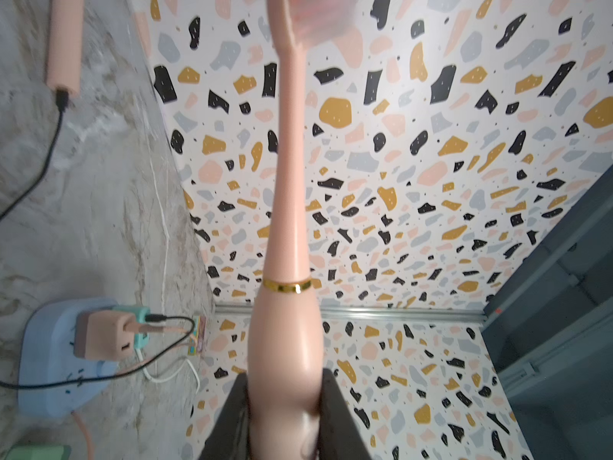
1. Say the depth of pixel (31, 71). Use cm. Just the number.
20.4
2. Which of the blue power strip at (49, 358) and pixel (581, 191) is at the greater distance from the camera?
pixel (581, 191)
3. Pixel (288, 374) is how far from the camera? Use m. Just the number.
0.067
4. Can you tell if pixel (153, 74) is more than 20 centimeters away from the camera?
Yes.
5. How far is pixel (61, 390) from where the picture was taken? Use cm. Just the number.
21.0
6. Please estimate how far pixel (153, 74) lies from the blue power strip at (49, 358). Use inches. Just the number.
17.1
